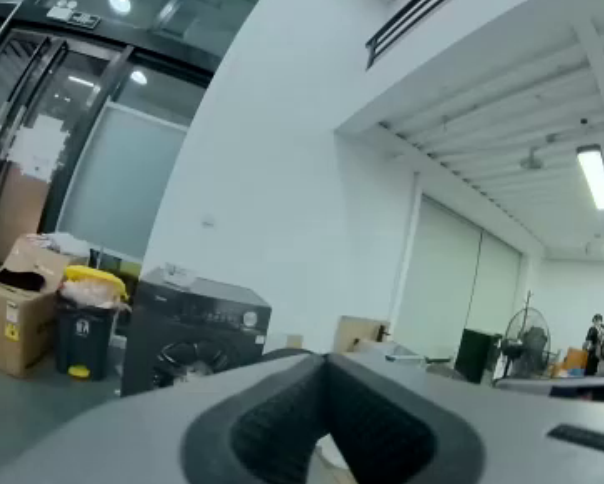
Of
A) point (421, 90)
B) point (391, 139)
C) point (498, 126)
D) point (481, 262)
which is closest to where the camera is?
point (421, 90)

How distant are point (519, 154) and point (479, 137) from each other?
0.492 meters

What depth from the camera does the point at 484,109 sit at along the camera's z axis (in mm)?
1620

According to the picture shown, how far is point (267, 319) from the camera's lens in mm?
1144

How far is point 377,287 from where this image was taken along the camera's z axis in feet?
8.109

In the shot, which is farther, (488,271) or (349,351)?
(488,271)

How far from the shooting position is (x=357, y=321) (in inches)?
91.94

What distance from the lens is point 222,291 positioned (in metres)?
1.236

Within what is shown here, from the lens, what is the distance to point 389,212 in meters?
2.530

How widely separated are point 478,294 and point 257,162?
12.400ft

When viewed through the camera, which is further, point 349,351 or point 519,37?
point 349,351

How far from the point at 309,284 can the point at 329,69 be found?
2.138 metres

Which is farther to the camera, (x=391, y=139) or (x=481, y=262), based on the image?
(x=481, y=262)

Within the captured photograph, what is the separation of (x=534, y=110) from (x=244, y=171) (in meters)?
2.400

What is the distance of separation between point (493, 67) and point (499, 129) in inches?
28.77

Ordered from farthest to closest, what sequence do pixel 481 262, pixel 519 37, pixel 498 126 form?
1. pixel 481 262
2. pixel 498 126
3. pixel 519 37

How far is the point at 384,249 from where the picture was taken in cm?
250.5

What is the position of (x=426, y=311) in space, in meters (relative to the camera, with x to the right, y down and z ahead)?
(1.572, 0.899, 2.926)

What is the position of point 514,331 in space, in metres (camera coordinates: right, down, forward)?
(2.017, 0.883, 1.870)

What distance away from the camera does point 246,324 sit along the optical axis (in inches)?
43.19

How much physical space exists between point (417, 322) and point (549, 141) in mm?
2454

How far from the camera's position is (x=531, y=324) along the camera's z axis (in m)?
1.749

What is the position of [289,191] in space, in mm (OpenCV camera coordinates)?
(-108, -430, 2093)
